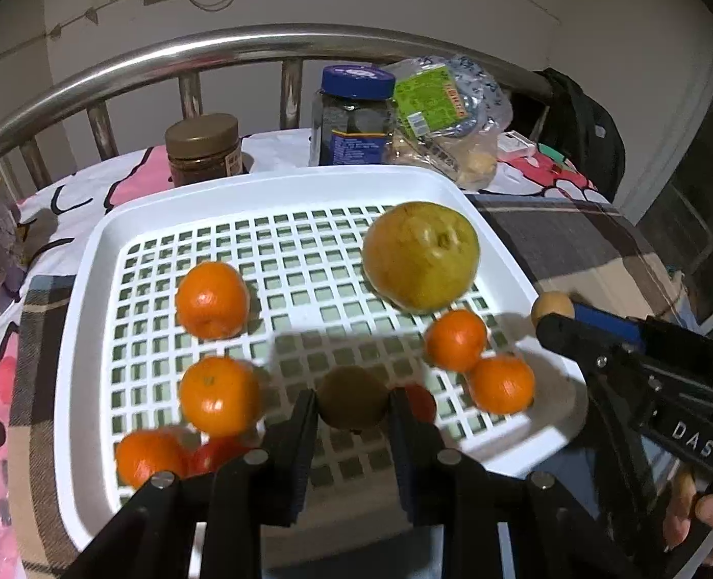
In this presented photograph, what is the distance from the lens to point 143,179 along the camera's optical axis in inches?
11.25

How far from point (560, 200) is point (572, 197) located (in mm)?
57

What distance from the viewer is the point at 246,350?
0.561 feet

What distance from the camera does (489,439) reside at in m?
0.16

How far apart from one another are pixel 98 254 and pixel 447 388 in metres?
0.26

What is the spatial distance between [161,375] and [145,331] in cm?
3.5

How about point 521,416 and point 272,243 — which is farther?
point 272,243

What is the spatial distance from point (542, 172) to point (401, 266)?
0.45 meters

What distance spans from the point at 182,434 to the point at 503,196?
403mm

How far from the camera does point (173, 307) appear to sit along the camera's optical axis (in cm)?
18.0

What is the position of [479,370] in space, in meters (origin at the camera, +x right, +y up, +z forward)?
(0.067, -0.043, 0.158)

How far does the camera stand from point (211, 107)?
359 millimetres

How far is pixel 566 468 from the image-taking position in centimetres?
15.6

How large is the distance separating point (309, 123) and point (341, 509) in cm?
48.1

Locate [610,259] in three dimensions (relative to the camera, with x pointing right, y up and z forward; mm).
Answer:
(339, 49, 318)

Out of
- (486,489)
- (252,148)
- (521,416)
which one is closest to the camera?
(486,489)

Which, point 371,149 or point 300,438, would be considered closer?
point 300,438

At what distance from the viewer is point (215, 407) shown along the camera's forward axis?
12.1 centimetres

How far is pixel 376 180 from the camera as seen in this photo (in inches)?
10.48

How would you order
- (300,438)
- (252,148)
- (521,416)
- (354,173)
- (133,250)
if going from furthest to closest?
(252,148), (354,173), (133,250), (521,416), (300,438)

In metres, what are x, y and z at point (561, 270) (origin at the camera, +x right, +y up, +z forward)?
(0.216, 0.024, 0.280)

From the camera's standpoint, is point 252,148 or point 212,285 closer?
point 212,285

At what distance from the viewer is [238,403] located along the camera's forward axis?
0.412 ft
